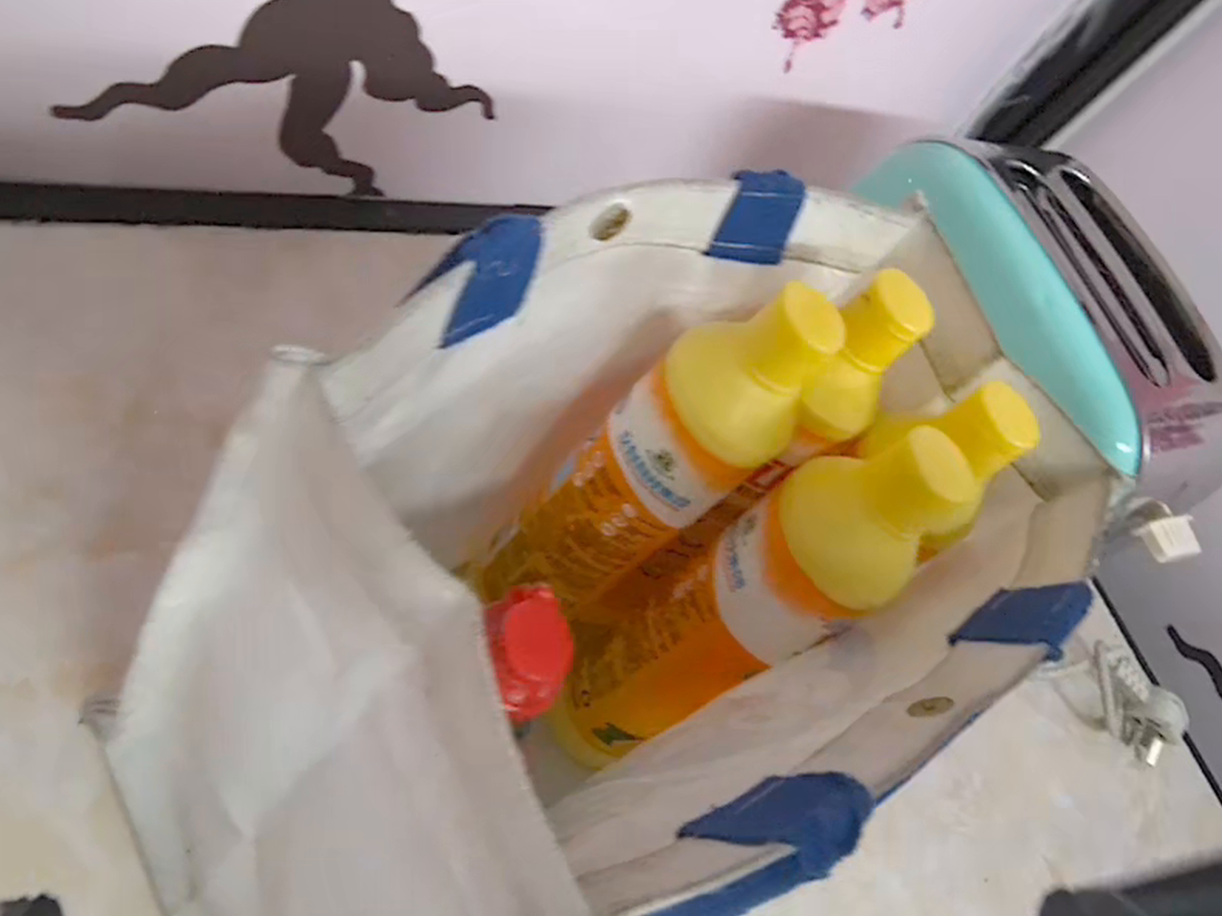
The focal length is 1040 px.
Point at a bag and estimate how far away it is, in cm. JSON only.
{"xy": [391, 910], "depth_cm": 27.0}
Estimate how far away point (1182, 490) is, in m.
0.606
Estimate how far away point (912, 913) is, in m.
0.547
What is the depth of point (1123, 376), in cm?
56.2
